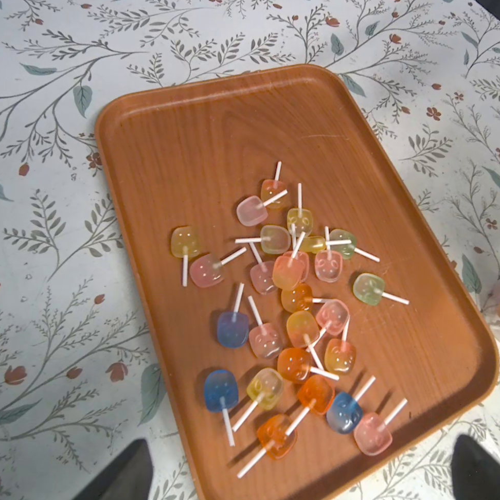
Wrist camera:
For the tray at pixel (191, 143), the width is 226 mm.
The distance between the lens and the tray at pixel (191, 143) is 286 mm.
